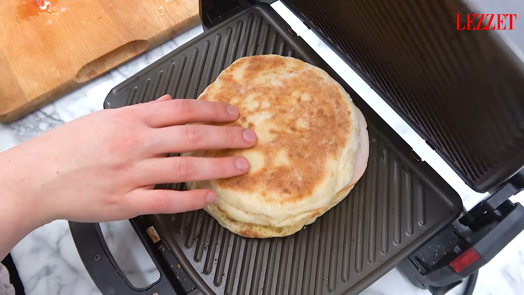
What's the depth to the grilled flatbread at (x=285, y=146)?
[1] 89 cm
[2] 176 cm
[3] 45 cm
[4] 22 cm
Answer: 3
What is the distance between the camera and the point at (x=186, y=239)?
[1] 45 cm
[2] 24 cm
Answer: 1
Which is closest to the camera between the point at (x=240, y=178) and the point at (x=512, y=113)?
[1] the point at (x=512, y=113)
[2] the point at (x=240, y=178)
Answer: 1
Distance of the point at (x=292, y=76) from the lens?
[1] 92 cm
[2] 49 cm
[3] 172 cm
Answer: 2
